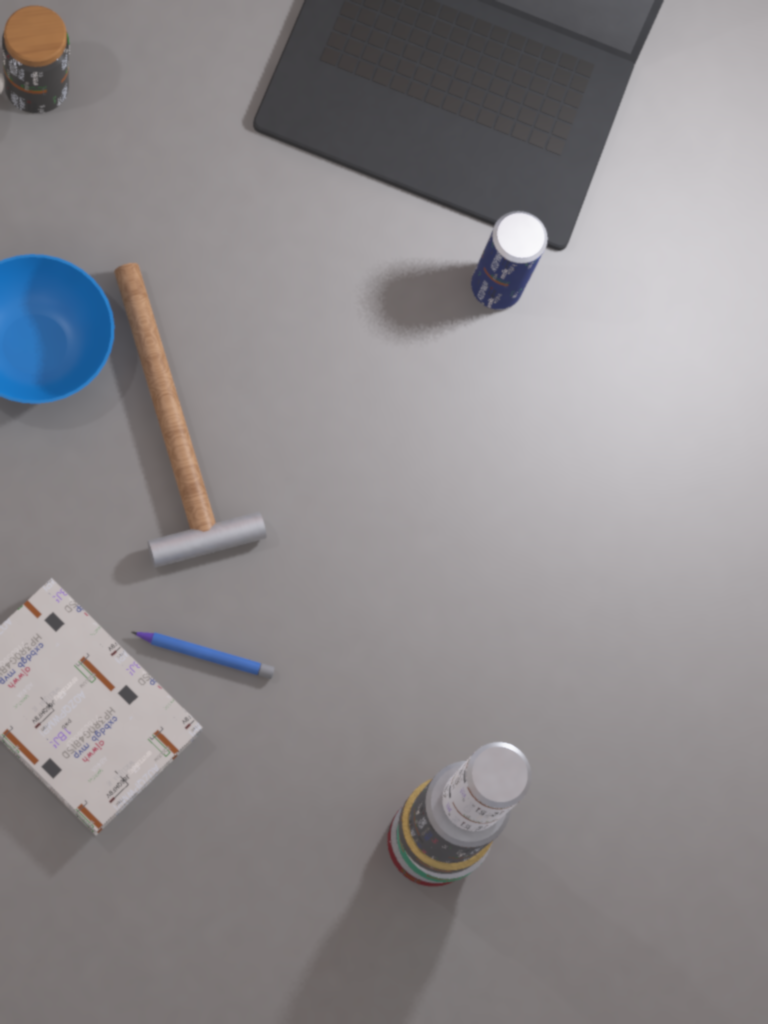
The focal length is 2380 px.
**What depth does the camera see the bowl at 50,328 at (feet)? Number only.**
7.6

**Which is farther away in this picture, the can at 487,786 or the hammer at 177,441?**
hammer

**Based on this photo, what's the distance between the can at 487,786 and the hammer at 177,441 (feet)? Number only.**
1.8

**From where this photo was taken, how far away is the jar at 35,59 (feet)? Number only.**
7.5

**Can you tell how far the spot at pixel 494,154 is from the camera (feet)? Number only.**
8.0

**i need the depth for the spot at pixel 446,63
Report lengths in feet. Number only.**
8.0

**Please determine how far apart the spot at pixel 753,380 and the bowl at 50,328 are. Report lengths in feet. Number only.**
2.3

